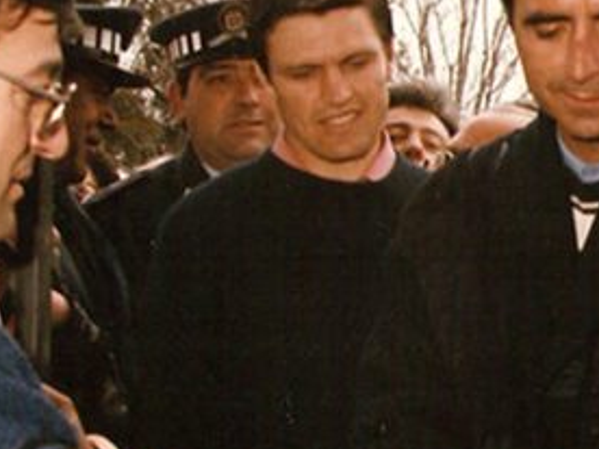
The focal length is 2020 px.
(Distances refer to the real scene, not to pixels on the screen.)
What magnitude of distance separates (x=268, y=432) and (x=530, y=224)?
3.52 feet

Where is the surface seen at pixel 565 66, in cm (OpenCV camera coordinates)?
(47, -28, 359)

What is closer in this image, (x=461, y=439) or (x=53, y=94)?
(x=53, y=94)

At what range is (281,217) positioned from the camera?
4.61m

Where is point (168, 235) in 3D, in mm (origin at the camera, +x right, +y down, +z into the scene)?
(-301, 25, 4647)

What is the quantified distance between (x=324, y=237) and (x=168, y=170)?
1590mm

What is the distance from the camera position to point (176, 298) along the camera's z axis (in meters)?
4.54

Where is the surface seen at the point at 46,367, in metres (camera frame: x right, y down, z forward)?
(-0.38, 0.22, 3.08)

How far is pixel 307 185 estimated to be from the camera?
4.66m

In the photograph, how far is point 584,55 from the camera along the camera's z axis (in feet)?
11.7

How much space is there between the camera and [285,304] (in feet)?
14.6

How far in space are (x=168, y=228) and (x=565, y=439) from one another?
58.7 inches

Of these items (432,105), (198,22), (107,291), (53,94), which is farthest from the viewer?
(432,105)

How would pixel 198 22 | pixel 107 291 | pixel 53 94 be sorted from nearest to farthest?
pixel 53 94 → pixel 107 291 → pixel 198 22

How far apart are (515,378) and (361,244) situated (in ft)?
3.88

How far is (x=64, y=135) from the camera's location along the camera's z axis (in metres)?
2.59

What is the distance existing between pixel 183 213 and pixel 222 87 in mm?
1680

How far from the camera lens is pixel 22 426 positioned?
2143mm

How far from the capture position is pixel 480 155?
12.1ft

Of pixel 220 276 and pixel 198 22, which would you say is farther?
pixel 198 22

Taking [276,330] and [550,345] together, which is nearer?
[550,345]

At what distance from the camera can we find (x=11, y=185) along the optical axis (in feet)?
8.11

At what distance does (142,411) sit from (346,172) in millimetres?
725
